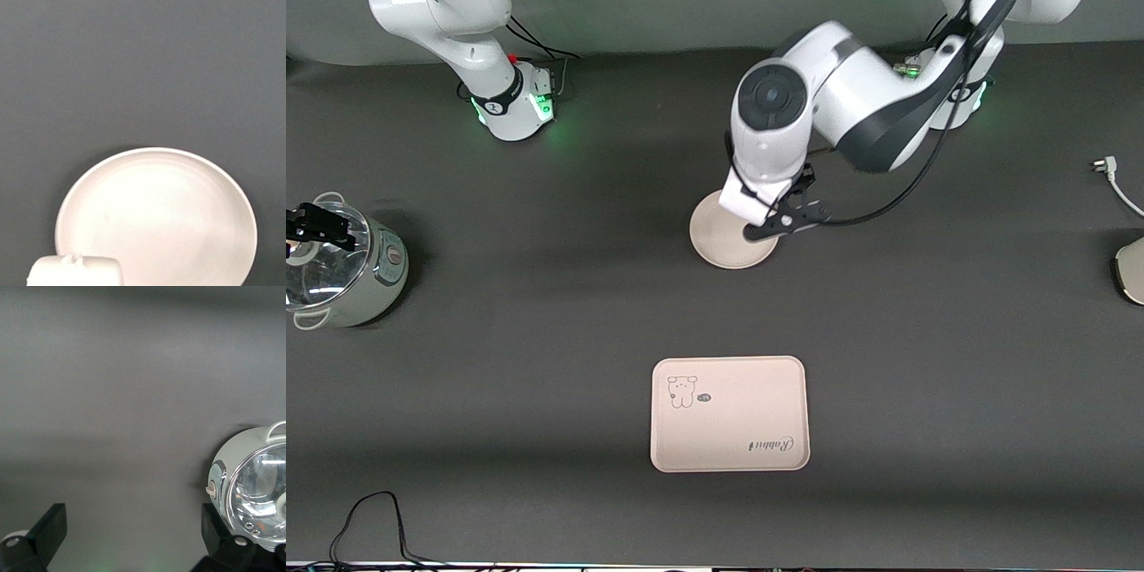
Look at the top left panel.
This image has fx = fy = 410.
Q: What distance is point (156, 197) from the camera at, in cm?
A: 41.1 cm
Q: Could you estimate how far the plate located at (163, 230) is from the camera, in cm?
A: 41.9 cm
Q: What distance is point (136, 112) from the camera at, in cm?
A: 39.5 cm
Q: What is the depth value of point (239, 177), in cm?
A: 40.9 cm
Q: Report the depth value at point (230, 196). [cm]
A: 40.3 cm
